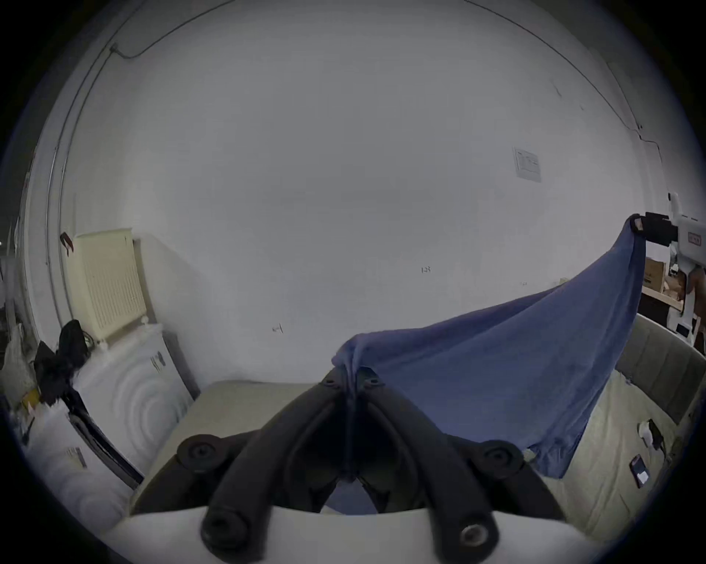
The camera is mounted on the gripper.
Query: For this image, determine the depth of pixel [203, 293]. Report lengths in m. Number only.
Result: 0.788
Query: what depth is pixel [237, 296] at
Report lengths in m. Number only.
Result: 0.800
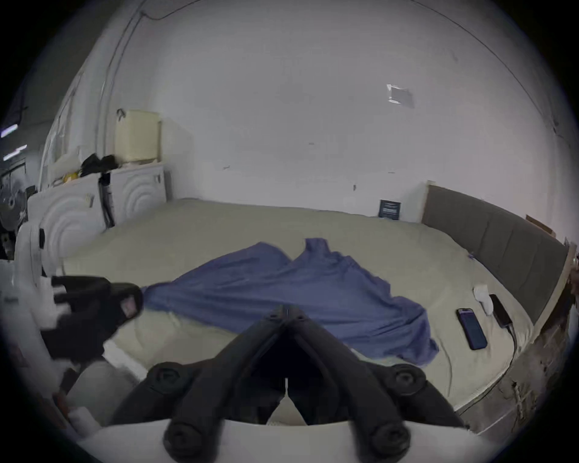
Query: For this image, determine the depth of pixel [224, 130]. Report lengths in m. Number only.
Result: 1.133
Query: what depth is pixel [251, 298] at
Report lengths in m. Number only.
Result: 0.362
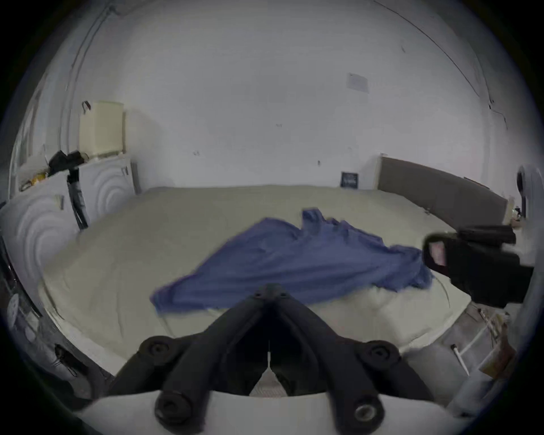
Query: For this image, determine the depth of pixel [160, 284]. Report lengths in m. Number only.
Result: 0.284
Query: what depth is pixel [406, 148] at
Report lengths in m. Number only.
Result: 1.191
